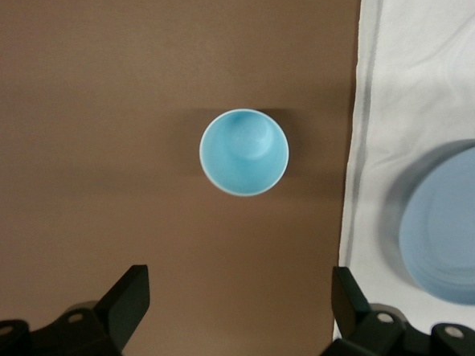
<question>If the image were flipped top to bottom before planning, on which side, left or right, would the blue plate at pixel (458, 219) appear?</question>
<answer>right</answer>
<question>To centre the blue plate at pixel (458, 219) by trimming the frame, which side should I trim, left or right?</question>
<answer>left</answer>
